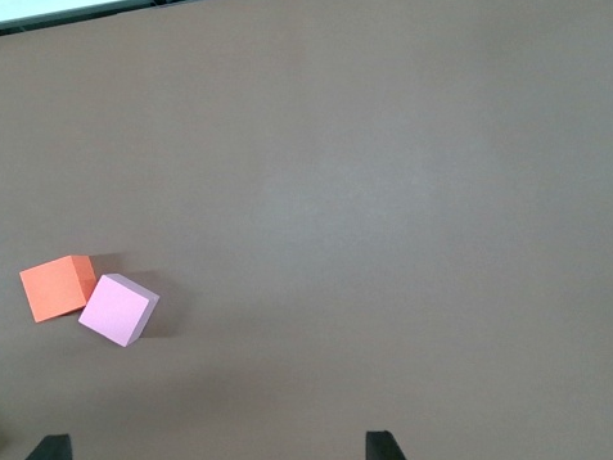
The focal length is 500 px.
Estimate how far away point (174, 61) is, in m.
0.609
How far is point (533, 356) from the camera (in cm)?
58.8
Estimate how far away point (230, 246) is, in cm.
60.5
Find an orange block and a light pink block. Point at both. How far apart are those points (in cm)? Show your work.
Orange block: at (61, 284), depth ≈ 54.9 cm
Light pink block: at (120, 306), depth ≈ 54.4 cm
Gap in the image plane ≈ 7.1 cm
Depth gap = 54.9 - 54.4 = 0.5 cm
Distance = √(gap in the image plane² + depth gap²) = √(7.1² + 0.5²) = 7.1 cm
